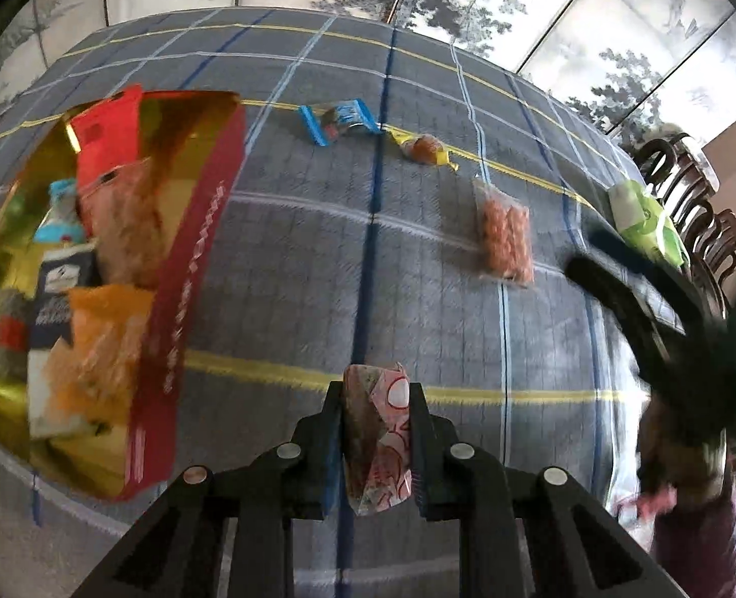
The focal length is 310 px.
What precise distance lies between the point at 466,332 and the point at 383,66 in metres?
0.328

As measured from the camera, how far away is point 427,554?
0.441 feet

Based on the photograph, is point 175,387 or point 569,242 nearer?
point 175,387

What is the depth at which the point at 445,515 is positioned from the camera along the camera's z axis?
2.35 inches

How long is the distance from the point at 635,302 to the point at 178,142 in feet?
1.051

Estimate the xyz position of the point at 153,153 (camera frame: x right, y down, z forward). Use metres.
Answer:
(-0.168, -0.115, 0.181)

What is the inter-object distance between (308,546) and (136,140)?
0.874ft

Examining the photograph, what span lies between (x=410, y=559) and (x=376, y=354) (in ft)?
0.415

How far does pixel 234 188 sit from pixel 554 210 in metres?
0.299

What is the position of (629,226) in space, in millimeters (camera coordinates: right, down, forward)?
(341, -101, 294)

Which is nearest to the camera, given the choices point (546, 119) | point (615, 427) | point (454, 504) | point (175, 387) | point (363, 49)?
point (454, 504)

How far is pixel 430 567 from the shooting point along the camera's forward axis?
5.15 inches

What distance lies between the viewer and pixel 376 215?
0.686ft

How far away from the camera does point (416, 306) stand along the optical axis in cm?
19.1

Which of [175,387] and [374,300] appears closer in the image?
[175,387]

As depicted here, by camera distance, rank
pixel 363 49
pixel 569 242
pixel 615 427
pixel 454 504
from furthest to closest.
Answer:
pixel 363 49, pixel 569 242, pixel 615 427, pixel 454 504

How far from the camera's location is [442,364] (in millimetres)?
182

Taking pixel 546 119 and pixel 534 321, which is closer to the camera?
pixel 534 321

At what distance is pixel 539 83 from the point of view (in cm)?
82.2

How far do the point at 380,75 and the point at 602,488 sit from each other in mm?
477

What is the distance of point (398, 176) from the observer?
0.229 metres

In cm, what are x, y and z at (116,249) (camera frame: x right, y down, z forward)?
(-14.1, -3.0, 13.1)

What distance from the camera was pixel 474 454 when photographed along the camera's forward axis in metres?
0.069
